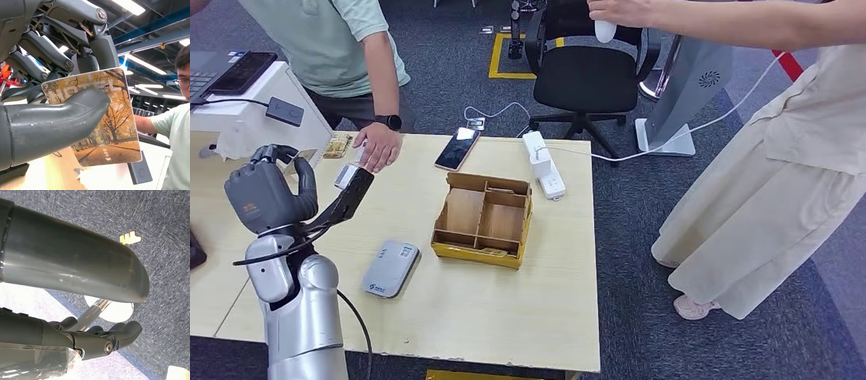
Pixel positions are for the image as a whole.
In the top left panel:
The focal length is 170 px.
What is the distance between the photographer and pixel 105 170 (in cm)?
39.4

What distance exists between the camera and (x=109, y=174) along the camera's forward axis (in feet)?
1.30

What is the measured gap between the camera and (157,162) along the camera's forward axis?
0.44 metres

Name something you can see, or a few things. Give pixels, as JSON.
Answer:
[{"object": "room key card", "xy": [104, 119]}]

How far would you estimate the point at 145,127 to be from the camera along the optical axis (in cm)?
82.1

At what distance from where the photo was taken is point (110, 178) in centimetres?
39.8

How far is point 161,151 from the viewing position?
0.45 metres
